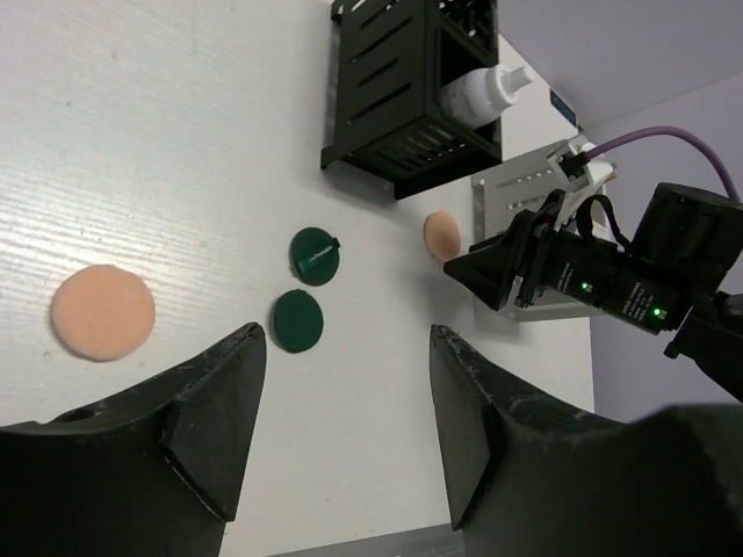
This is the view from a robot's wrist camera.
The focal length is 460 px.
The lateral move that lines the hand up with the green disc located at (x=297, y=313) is 2.0 inches to the left.
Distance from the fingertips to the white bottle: 11.2 inches.
